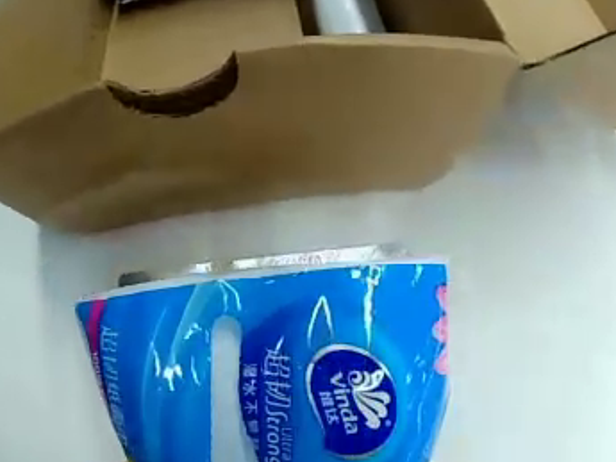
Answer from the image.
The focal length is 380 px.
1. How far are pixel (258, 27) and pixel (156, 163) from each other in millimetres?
It comes to 119 mm.
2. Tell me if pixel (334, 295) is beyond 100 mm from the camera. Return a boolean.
false
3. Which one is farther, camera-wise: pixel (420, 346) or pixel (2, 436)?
pixel (2, 436)
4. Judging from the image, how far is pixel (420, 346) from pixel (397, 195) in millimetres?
They're about 93 mm apart.
